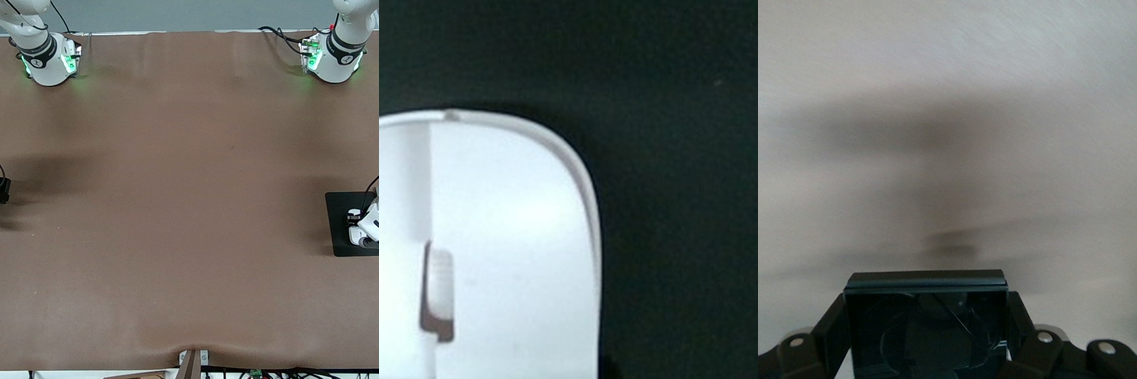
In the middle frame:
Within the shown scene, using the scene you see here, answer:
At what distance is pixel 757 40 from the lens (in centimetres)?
15.3

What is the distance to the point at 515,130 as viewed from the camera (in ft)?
0.434

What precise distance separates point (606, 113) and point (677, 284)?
41 mm

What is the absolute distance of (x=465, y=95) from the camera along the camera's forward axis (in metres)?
0.150

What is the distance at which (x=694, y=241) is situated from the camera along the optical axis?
163mm

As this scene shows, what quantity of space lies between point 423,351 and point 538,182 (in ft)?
0.120

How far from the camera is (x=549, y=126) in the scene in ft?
0.503

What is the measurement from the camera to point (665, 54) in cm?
15.2

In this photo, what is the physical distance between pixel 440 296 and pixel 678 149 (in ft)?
0.195

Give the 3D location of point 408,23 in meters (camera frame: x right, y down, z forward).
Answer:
(-0.032, -0.034, 0.145)

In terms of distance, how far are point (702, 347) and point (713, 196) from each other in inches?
1.36

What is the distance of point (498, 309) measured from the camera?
0.433 ft

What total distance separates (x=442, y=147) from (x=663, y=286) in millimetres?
63

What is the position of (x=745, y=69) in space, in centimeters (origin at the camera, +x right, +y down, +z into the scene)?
(3.6, -2.5, 15.5)

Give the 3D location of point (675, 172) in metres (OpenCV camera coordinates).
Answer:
(0.022, -0.004, 0.159)

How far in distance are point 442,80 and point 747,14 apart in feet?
0.208

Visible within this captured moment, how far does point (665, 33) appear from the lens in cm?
15.1

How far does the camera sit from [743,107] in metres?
0.157
